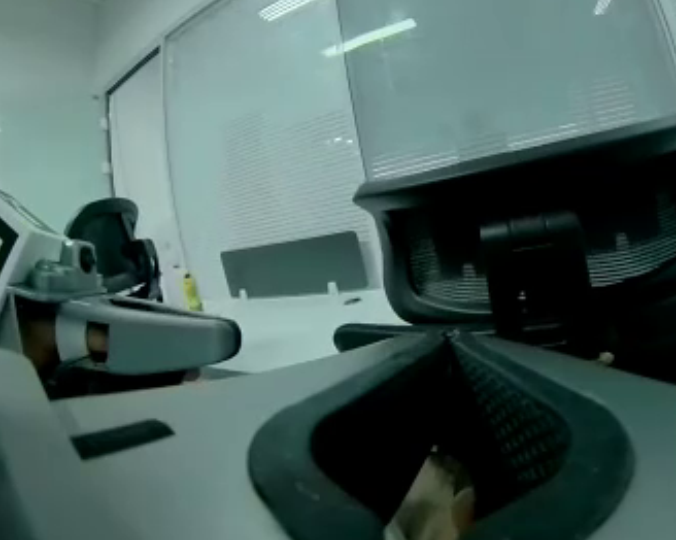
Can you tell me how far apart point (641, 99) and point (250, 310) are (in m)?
1.773

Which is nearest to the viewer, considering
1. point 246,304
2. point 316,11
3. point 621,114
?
point 621,114

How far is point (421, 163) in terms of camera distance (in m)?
1.062

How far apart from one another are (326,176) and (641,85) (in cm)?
127.5

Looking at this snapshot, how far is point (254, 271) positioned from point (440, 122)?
1.104 meters

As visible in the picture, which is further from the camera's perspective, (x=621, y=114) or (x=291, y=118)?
(x=291, y=118)

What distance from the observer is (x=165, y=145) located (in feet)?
5.933

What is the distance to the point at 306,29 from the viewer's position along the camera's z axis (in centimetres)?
115.1

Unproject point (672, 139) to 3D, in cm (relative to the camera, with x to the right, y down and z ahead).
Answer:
(21.5, -7.3, 11.3)

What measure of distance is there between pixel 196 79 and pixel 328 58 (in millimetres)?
902

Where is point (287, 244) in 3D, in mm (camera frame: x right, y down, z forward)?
(-225, -109, 1448)

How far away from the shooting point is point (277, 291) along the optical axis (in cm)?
155.3

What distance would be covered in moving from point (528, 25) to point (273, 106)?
1.144m

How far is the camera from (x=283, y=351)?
3.123 ft

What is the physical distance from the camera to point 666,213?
0.157 meters

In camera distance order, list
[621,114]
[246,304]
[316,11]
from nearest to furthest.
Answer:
[621,114], [316,11], [246,304]

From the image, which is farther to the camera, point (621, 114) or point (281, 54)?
point (281, 54)

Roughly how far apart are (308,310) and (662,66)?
1610 mm

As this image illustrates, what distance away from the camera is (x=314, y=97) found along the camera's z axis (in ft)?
3.979

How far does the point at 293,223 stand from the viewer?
1428mm

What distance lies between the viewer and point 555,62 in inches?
27.90

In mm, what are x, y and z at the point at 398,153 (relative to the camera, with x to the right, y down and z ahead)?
(212, -429, 1094)

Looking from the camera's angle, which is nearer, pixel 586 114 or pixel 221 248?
pixel 586 114
